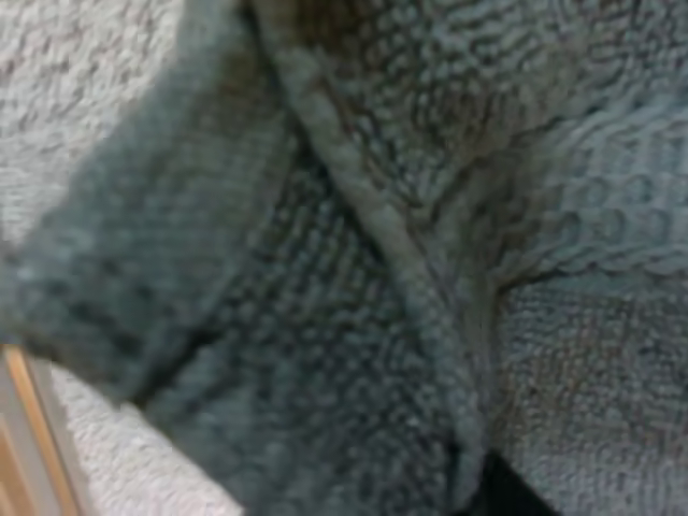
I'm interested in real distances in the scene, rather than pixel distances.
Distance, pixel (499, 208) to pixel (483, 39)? 3.2 centimeters.
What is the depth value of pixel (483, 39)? 11.0 centimeters.
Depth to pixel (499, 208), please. 12.6 centimeters.
